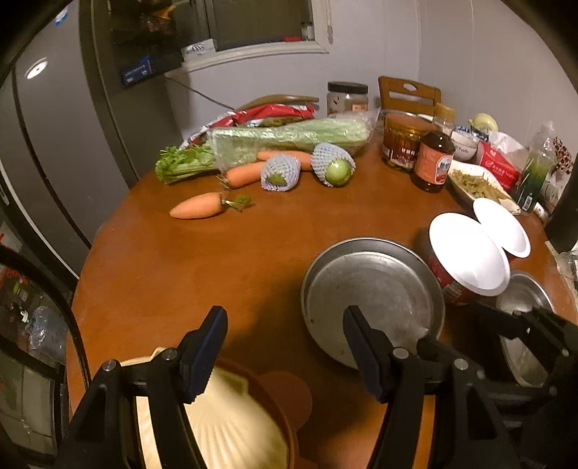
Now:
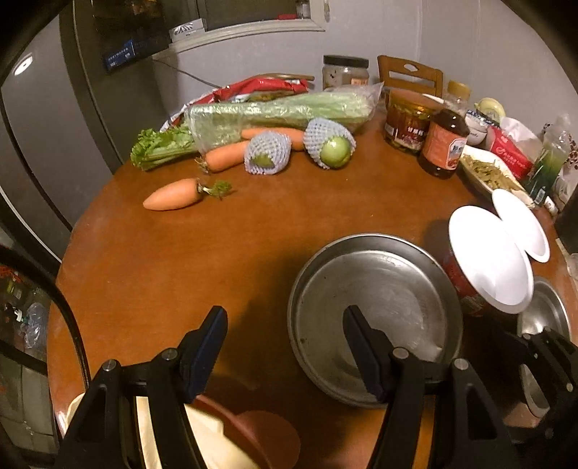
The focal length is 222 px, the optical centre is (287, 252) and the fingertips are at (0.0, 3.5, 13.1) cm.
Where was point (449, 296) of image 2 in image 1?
[433, 287]
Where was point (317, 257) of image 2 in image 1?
[322, 256]
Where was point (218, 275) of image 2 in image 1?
[240, 273]
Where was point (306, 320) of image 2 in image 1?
[314, 305]
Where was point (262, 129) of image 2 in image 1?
[275, 151]
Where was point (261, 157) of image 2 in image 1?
[275, 176]
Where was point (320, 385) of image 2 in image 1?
[328, 352]
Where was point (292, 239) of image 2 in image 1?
[302, 245]
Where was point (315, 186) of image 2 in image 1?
[321, 201]
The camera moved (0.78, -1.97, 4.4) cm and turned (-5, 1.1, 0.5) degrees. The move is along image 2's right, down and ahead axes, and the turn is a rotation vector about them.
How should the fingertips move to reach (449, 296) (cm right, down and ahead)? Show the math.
Same point in image 1: (433, 287)
Lens distortion: too large to triangulate
Depth by eye: about 14.5 cm
Right of the camera: about 13.5 cm
Down from the camera: about 3.7 cm
From the fingertips = (right, down, depth) - fingertips = (13.5, 3.7, 14.5) - (0.0, 3.5, 13.1) = (13.5, 0.2, 1.4) cm
Between the fingers? no
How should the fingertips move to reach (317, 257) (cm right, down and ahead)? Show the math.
Same point in image 1: (322, 256)
Lens distortion: small
Corrected for the turn = (322, 256) rotated by (5, -1.1, -0.5) degrees = (318, 236)
Parallax in y = 236 - 257 = -21 px
Pixels from centre = 236 - 252 = -16 px
Depth = (focal length * move down - pixels from centre * move ahead) / parallax = (222 * (-1.97) - (-16) * 4.4) / (-21) = (-437.34 - (-70.4)) / (-21) = -366.94 / (-21) = 17.5 cm
Right of the camera = (x - centre x) * depth / focal length = (317 - 287) * 17.5 / 222 = 2.4 cm
Down from the camera = (y - centre y) * depth / focal length = (257 - 252) * 17.5 / 222 = 0.4 cm
From the fingertips = (right, down, depth) - fingertips = (2.4, 0.4, 17.5) - (0.0, 3.5, 13.1) = (2.4, -3.1, 4.4) cm
Between the fingers? no
